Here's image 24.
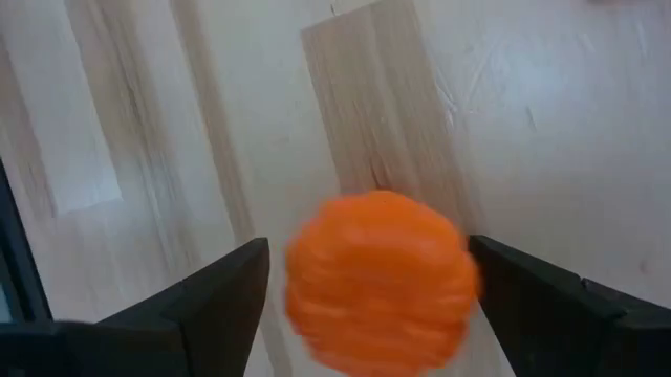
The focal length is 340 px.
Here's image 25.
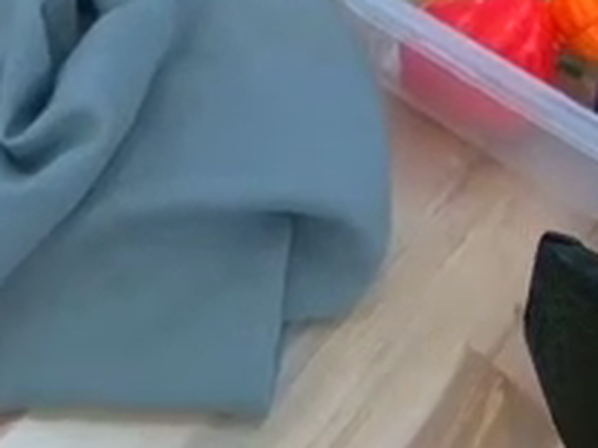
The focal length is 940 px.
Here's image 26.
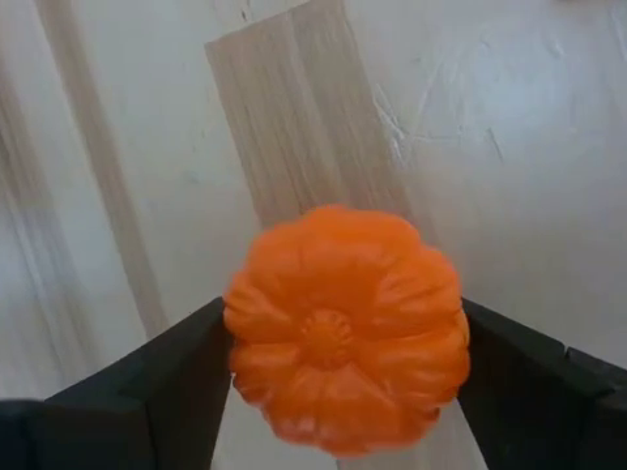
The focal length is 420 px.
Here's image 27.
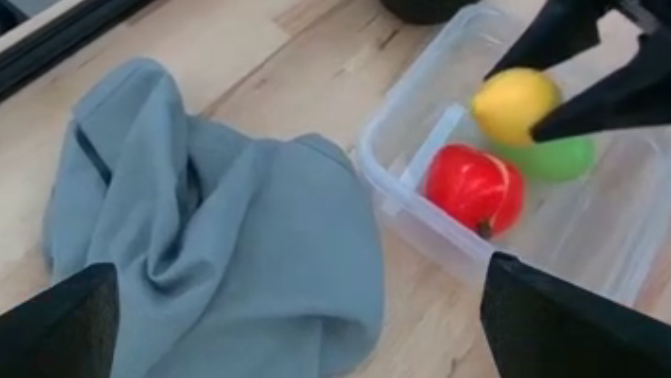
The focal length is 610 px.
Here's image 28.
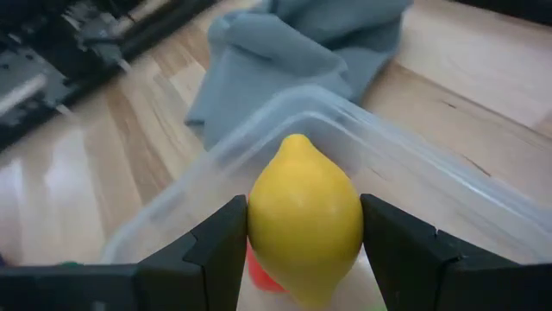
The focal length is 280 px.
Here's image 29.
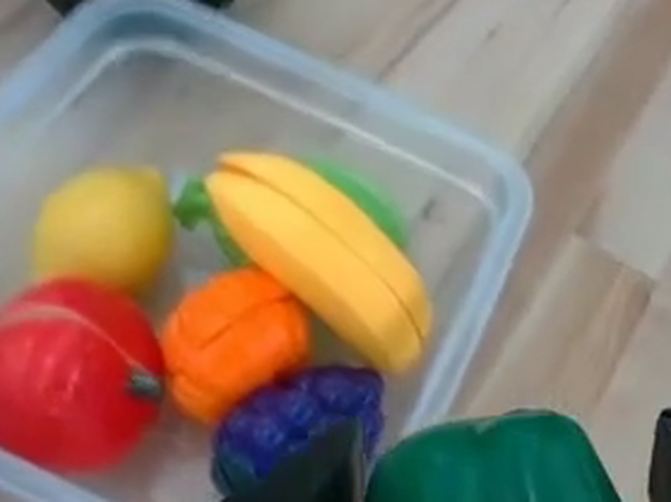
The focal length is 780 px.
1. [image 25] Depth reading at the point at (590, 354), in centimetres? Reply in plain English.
The z-distance from the camera to the point at (590, 354) is 9.8 cm.
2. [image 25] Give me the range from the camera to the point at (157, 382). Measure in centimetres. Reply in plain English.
The camera sees the point at (157, 382) at a depth of 30.2 cm.
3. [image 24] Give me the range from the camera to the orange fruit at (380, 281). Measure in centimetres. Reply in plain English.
The camera is separated from the orange fruit at (380, 281) by 8.3 cm.
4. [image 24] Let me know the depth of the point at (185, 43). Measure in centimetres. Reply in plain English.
From the lens, the point at (185, 43) is about 12.2 cm away.
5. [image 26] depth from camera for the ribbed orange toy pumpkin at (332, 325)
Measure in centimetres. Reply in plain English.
Judging by eye, the ribbed orange toy pumpkin at (332, 325) is 8.2 cm from the camera.
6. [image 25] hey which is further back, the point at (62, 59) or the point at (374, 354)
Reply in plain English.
Comparing how far the point at (62, 59) and the point at (374, 354) are from the camera, the farther is the point at (374, 354).
